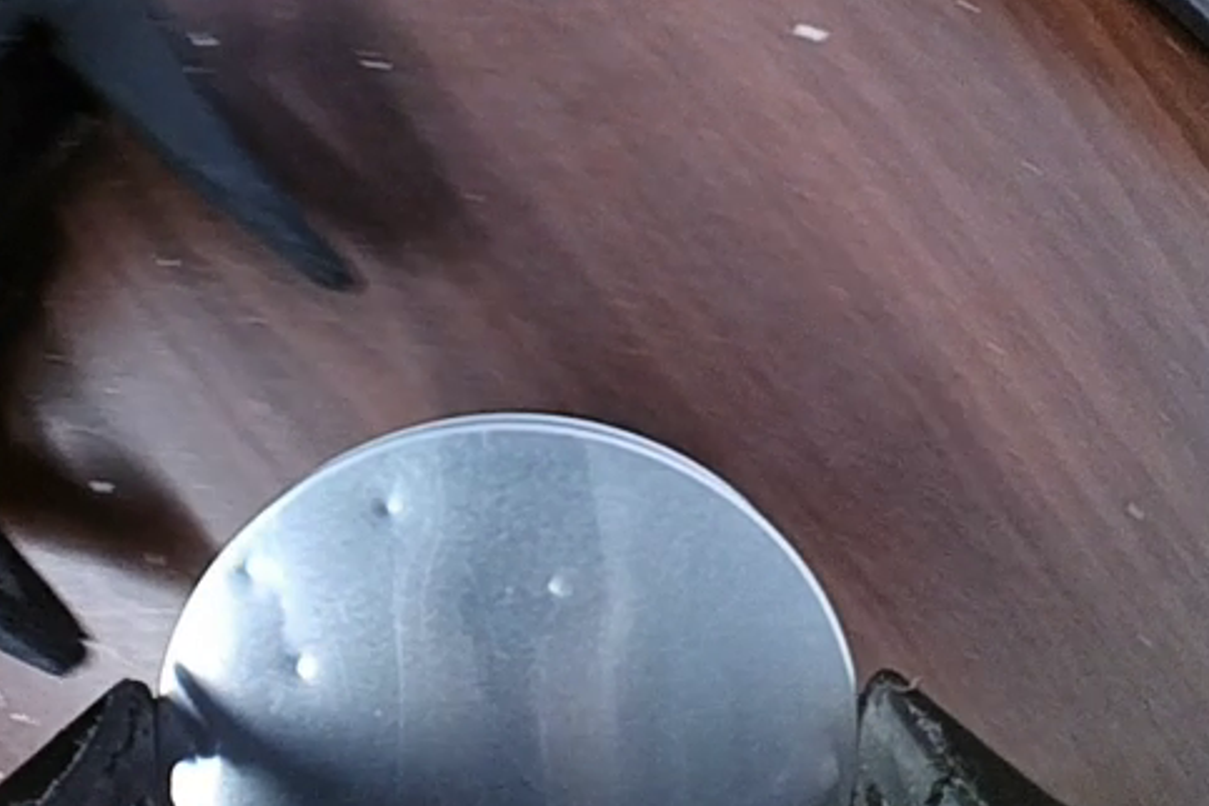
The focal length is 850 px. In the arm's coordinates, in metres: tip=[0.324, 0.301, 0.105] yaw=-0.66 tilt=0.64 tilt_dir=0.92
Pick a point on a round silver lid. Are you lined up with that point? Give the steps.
Round silver lid: pixel (514, 652)
Going straight down, the gripper lands at: (509, 737)
Gap right in the picture ≈ 0.001 m
Gap up in the picture ≈ 0.012 m
Picture right, in the arm's axes = (cos(yaw), sin(yaw)) = (cos(-0.66), sin(-0.66)) = (0.790, -0.613)
Picture up, in the arm's axes = (-sin(yaw), cos(yaw)) = (0.613, 0.790)
Move = gap right · picture right + gap up · picture up = 0.001 · (0.790, -0.613) + 0.012 · (0.613, 0.790) = (0.008, 0.009) m
Goal = tip + move = (0.324, 0.301) + (0.008, 0.009) = (0.332, 0.310) m
Distance to move = √(0.008² + 0.009²) = 0.012 m
Lined up (within 0.02 m)? 0.012 < 0.02, so yes
